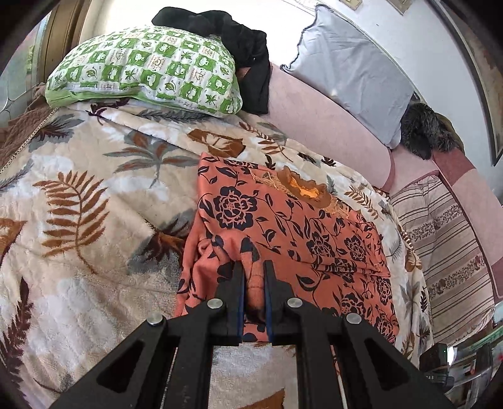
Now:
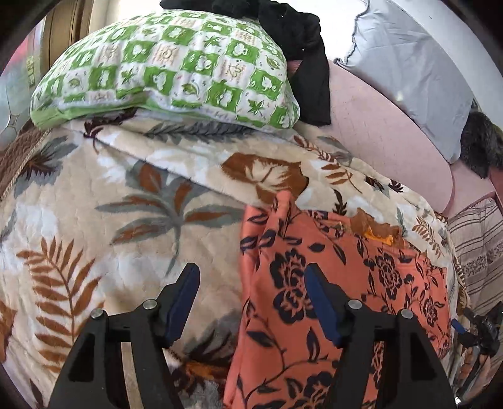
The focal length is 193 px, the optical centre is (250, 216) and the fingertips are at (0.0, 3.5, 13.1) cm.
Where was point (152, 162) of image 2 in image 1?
[142, 131]
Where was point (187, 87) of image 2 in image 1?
[168, 85]
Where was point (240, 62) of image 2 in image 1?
[203, 70]
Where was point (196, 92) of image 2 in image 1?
[173, 88]
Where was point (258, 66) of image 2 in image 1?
[214, 73]
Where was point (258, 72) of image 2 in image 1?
[214, 77]
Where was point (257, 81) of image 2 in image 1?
[212, 82]
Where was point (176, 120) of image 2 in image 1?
[156, 108]
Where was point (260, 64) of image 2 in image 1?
[216, 72]
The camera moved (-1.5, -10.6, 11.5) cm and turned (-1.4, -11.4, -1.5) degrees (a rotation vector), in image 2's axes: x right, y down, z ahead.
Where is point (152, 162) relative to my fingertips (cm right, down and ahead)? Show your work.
Match in image 1: (142, 131)
Lens distortion: too large to triangulate
Estimated depth: about 21.5 cm
Right of the camera: about -12.4 cm
Down from the camera: about -6.9 cm
From the fingertips = (right, down, depth) - fingertips = (-12.4, -6.9, 21.5) - (0.0, 3.5, 13.1) = (-12.4, -10.4, 8.4) cm
Would closing now pinch that exact spot? no
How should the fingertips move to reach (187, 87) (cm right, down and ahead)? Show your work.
Match in image 1: (168, 85)
Lens distortion: too large to triangulate
Estimated depth: about 20.3 cm
Right of the camera: about -8.3 cm
Down from the camera: about -16.9 cm
From the fingertips = (right, down, depth) - fingertips = (-8.3, -16.9, 20.3) - (0.0, 3.5, 13.1) = (-8.3, -20.4, 7.2) cm
Would closing now pinch that exact spot? no
